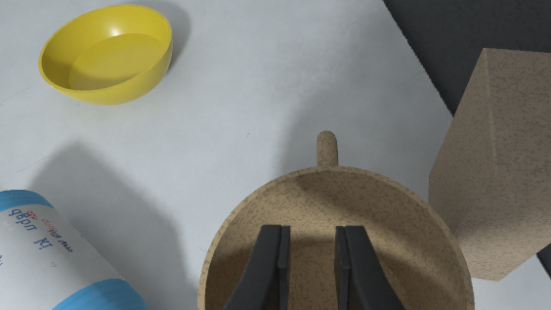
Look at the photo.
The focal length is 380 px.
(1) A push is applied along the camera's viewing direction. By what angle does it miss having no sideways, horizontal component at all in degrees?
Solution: 35°
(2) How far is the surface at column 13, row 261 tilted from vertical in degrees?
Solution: 83°
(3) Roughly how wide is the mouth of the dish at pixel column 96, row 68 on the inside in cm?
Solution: 9 cm
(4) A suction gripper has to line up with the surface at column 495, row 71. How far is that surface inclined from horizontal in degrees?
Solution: 0°
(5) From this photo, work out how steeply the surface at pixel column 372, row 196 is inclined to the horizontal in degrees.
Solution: 88°
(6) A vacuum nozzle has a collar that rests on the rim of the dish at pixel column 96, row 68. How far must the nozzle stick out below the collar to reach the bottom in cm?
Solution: 2 cm
